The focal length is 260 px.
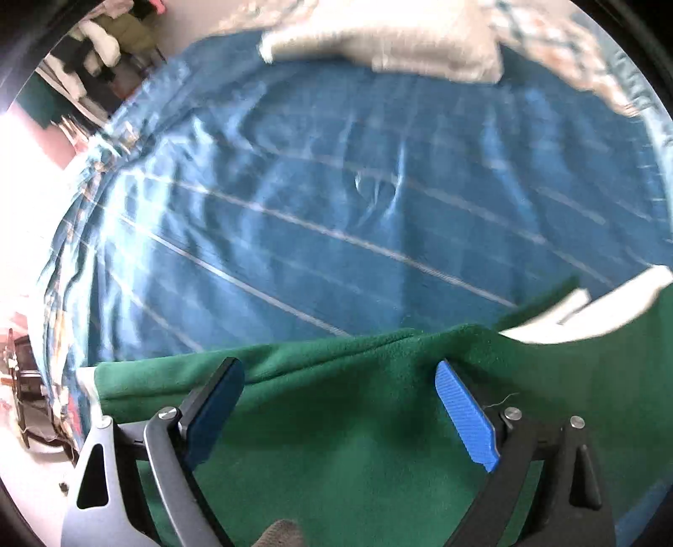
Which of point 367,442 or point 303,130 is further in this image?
point 303,130

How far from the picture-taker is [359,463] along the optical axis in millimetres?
122

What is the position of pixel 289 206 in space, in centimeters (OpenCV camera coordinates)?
(-3.8, -6.8, 21.3)

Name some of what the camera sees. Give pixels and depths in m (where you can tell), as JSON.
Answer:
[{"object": "blue striped bedspread", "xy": [336, 189], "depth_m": 0.211}, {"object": "cream pillow", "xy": [386, 46]}, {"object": "checked sheet", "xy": [567, 55]}, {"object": "large green garment", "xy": [357, 421], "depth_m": 0.135}]

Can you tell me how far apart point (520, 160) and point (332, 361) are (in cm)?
27.3

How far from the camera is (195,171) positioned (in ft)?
0.80

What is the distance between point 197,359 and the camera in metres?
0.14

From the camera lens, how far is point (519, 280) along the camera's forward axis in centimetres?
17.2

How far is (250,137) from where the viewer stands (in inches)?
9.65

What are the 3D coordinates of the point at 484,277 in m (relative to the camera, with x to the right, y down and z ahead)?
(0.119, -0.006, 0.177)

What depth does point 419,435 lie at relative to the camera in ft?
0.41

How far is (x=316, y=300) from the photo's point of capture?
0.19 m

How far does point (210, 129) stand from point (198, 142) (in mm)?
23

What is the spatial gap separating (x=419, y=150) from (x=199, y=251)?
22.9 cm

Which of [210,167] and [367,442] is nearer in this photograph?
[367,442]

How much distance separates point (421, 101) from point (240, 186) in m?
0.23

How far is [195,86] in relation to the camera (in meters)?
0.30

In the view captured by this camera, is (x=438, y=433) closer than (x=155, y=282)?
Yes
